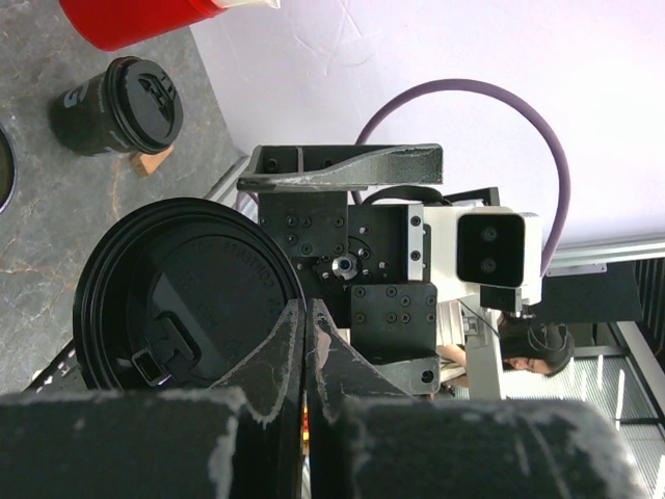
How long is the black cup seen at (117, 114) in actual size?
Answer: approx. 12.3 centimeters
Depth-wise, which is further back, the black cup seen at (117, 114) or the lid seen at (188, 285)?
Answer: the black cup
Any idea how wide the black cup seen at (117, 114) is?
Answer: approx. 8.0 centimeters
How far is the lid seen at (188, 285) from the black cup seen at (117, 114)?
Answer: approx. 28.3 centimeters
